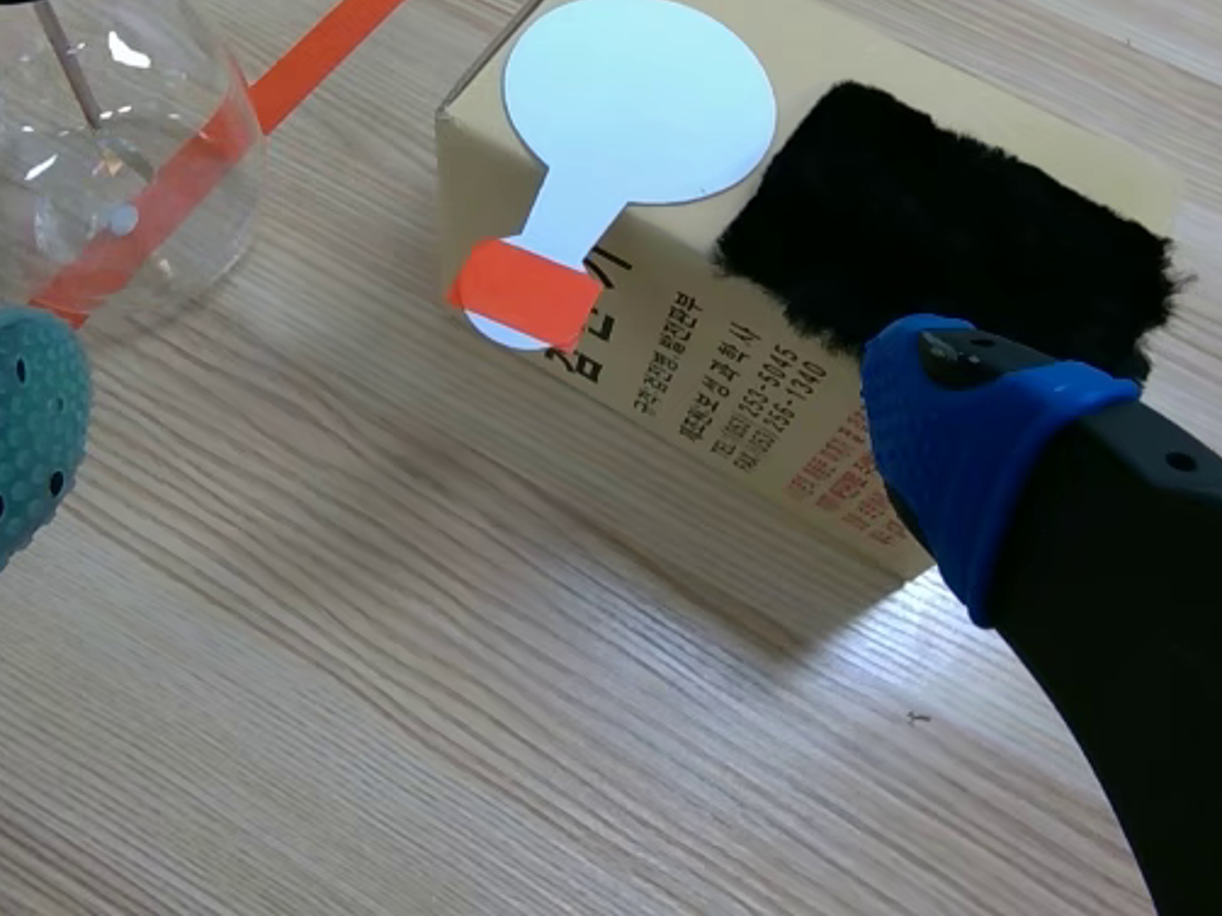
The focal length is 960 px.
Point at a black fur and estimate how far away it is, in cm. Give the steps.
Location: (885, 217)
Opposite edges: (767, 174), (1147, 364)
Span in the image = √((1147 - 767)² + (364 - 174)²) = 425 px
True span ≈ 9.5 cm
Depth = focal length · true span / span in the image = 960 · 9.5 / 425 = 21.5 cm
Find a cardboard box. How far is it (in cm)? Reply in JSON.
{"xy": [686, 351], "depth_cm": 25.9}
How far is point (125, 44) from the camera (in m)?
0.25
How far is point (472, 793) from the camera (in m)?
0.26
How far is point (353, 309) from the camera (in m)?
0.33
